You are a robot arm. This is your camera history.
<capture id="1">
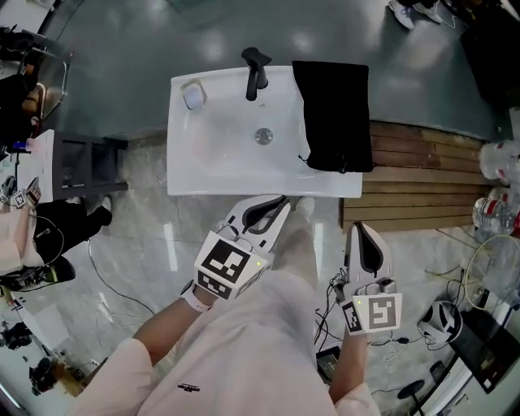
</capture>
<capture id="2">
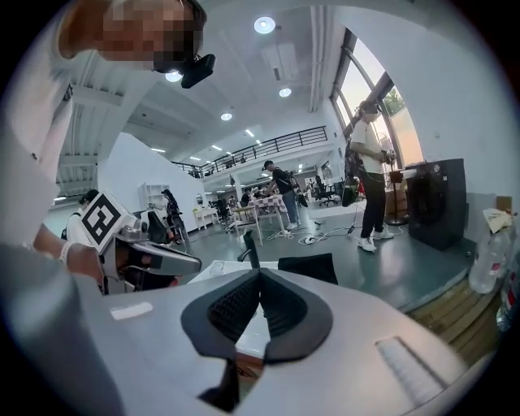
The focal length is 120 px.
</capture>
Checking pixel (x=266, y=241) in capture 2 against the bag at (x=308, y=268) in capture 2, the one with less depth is the bag at (x=308, y=268) in capture 2.
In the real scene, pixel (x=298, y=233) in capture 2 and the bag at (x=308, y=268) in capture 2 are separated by 6.0 ft, point to point.
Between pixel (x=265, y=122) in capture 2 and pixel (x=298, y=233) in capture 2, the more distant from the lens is pixel (x=265, y=122) in capture 2.
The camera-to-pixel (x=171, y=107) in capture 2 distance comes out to 12.9 ft.
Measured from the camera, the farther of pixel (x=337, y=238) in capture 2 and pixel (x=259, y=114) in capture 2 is pixel (x=259, y=114) in capture 2.
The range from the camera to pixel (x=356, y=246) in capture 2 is 4.1 ft.
